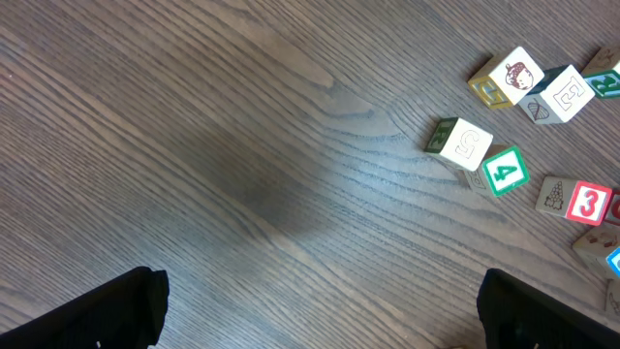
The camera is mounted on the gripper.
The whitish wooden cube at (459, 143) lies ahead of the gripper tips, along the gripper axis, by 14.2 cm.
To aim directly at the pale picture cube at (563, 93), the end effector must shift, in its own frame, up.
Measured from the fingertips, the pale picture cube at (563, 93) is 24.3 cm away.
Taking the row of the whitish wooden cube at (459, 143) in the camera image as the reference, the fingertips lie below it.
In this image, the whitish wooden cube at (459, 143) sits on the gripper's right.
